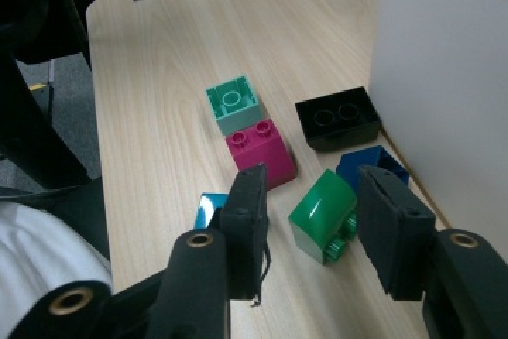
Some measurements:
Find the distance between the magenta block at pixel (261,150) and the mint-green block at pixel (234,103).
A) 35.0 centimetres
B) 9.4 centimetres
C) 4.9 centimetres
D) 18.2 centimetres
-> C) 4.9 centimetres
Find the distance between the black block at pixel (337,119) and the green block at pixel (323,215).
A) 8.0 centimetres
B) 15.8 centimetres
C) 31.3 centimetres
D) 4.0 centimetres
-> A) 8.0 centimetres
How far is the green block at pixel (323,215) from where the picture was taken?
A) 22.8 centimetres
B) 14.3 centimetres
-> B) 14.3 centimetres
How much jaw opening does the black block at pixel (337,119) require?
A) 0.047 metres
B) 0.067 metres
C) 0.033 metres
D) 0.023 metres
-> A) 0.047 metres
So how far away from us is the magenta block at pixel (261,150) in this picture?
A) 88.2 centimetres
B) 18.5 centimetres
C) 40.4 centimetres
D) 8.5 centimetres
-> B) 18.5 centimetres
